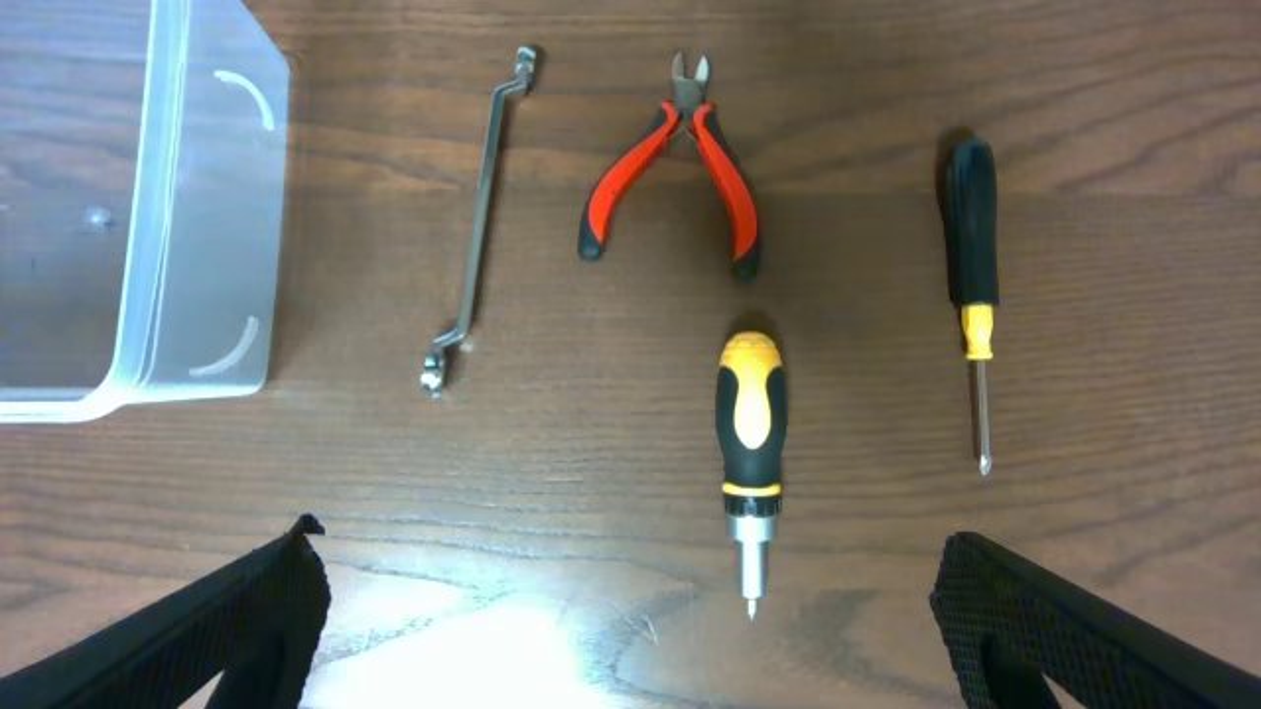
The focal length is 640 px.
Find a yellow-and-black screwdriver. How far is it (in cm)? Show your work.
Pixel: (751, 412)
Opposite edges: (751, 331), (751, 619)
Apparent size = 619 - 331 = 288 px
True size ≈ 12.4 cm
Distance from the camera = focal length * true size / apparent size = 640 * 12.4 / 288 = 27.6 cm
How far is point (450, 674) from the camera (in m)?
0.273
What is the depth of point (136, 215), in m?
0.192
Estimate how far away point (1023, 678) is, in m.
0.078
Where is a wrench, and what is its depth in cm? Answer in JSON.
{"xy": [527, 56], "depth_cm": 29.9}
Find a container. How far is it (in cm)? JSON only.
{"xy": [150, 136], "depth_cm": 19.7}
